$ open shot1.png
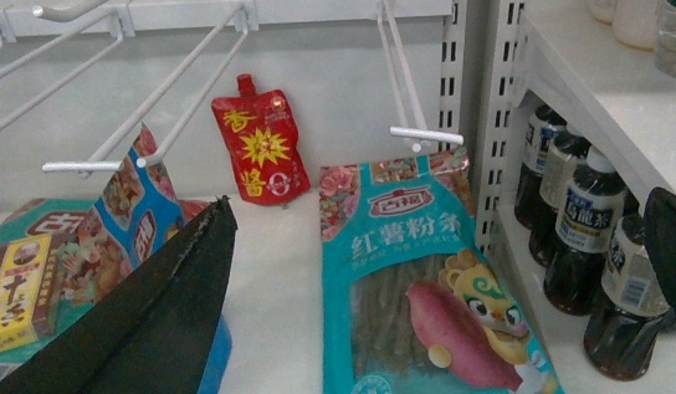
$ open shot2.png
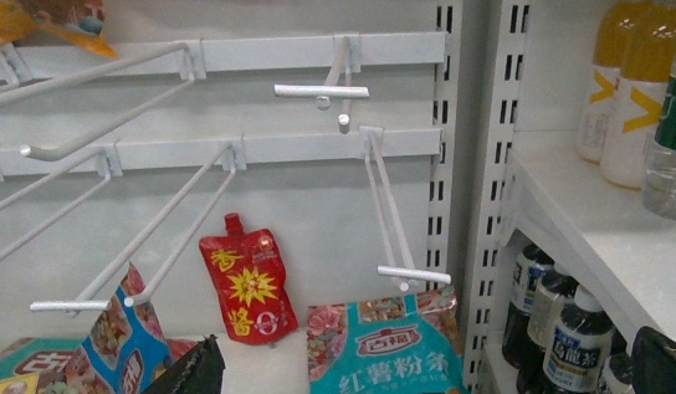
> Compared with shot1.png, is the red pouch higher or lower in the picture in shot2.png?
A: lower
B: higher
A
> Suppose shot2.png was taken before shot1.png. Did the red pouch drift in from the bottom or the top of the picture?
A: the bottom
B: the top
A
